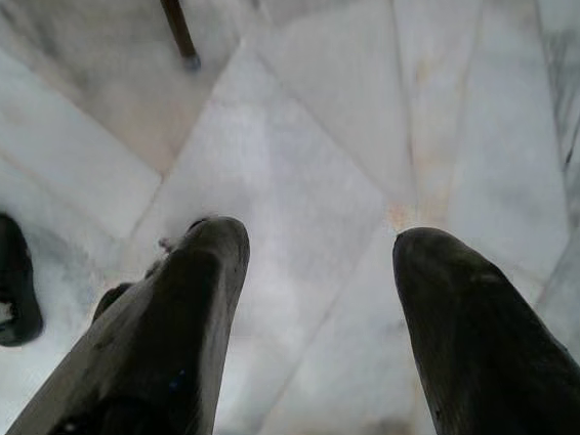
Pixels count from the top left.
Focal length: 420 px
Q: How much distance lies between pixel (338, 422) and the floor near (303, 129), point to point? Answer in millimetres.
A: About 488 mm
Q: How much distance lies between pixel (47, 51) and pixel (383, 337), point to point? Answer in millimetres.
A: About 678 mm
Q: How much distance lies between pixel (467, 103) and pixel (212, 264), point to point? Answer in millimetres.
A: About 704 mm
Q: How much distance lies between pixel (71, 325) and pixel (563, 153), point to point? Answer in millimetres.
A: About 847 mm
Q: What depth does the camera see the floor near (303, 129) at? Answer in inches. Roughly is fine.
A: About 25 in
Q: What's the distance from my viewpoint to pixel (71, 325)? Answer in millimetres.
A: About 619 mm
